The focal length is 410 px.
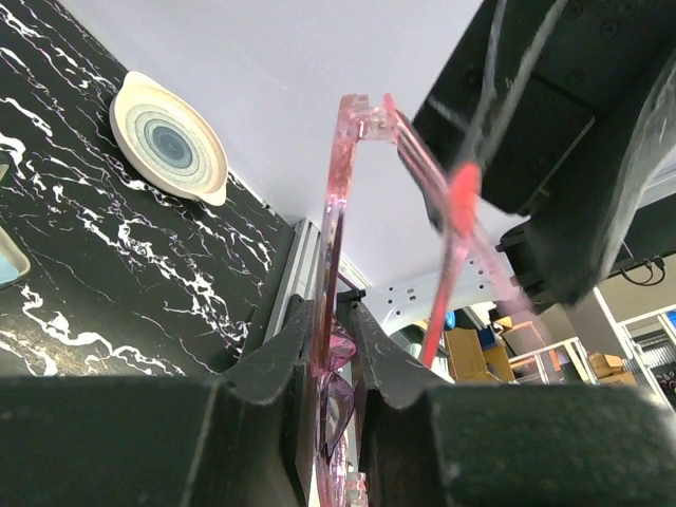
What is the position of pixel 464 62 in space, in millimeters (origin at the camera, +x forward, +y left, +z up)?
(152, -46, 72)

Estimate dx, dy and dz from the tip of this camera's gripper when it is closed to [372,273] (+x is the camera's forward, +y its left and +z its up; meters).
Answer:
(0.811, -0.078, -0.017)

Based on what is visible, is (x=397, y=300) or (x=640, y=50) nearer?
(x=640, y=50)

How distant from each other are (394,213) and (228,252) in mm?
369

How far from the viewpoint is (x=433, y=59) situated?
0.653 m

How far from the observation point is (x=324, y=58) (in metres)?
0.663

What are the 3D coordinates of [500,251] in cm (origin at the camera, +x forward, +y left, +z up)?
(51.5, -20.1, 0.7)

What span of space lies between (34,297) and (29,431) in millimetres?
434

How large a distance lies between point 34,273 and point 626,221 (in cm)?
46.1

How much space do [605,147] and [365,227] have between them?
739 millimetres

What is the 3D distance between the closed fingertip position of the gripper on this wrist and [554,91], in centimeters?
11.9

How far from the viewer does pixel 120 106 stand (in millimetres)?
548

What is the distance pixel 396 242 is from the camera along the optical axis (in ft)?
2.941

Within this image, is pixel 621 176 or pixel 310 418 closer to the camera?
pixel 310 418

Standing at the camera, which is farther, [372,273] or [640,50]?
[372,273]

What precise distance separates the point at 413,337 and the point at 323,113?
21.73 inches

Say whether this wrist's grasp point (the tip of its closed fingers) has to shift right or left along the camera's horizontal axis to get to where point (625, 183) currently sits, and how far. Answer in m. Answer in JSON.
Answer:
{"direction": "right", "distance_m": 0.084}

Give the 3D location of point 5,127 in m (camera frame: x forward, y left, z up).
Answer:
(0.427, 0.350, 0.136)

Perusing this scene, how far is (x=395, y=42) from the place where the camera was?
639 millimetres

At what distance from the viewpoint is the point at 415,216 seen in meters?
0.850

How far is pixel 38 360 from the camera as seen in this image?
0.358m

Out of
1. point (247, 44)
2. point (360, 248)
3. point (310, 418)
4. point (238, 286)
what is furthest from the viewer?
point (360, 248)

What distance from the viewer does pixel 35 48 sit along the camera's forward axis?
1.649 feet

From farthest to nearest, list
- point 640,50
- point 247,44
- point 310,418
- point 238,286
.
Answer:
point 247,44
point 238,286
point 640,50
point 310,418

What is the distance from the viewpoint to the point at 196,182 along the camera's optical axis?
612mm

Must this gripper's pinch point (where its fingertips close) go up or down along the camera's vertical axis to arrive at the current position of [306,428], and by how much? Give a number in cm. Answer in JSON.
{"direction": "down", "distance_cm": 1.8}

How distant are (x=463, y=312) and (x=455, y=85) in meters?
1.454
